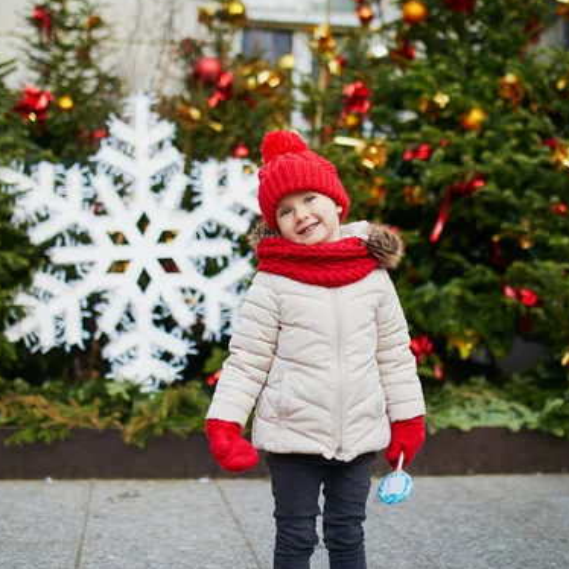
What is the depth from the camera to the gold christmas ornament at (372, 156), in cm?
519.9
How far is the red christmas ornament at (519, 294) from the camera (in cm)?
481.6
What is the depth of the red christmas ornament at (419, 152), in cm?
530.5
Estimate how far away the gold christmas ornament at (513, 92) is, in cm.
519.9
